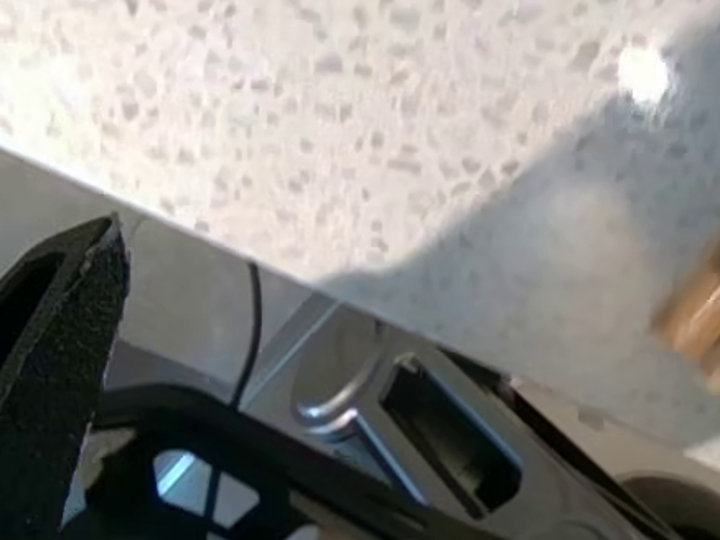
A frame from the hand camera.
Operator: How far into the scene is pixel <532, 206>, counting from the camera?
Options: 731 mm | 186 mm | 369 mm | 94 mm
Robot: 186 mm
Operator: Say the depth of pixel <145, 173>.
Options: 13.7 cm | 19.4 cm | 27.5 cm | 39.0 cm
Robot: 19.4 cm
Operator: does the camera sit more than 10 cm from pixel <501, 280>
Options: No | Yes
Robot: Yes
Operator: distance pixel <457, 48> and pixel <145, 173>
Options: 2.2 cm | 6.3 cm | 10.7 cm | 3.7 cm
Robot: 6.3 cm
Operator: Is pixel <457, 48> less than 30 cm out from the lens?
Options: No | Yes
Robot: Yes
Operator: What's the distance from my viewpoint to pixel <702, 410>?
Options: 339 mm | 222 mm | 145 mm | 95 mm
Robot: 222 mm
